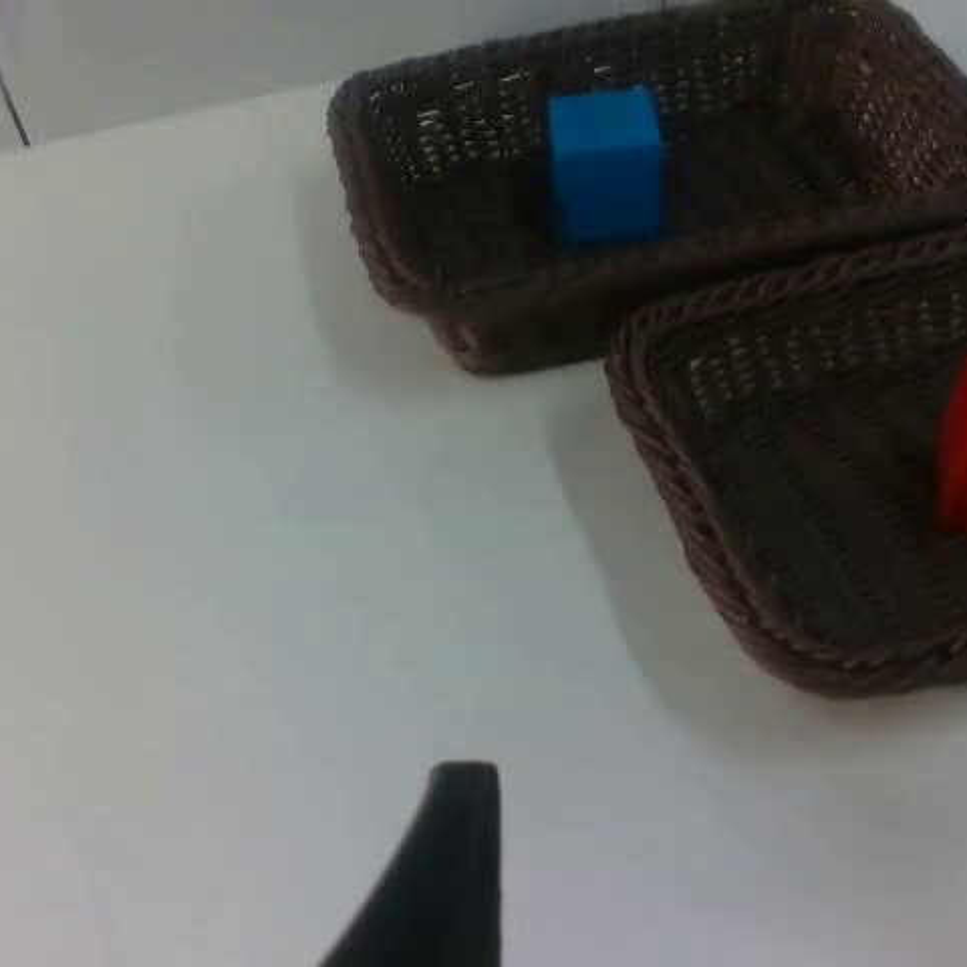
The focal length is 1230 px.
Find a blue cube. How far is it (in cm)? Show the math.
Pixel: (607, 140)
Edges: (599, 93), (616, 239)
Apparent size = √((616 - 599)² + (239 - 93)²) = 147 px
True size ≈ 6.8 cm
Depth = focal length · true size / apparent size = 1230 · 6.8 / 147 = 56.9 cm
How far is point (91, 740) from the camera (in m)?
0.464
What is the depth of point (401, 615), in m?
0.489
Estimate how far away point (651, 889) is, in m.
0.409
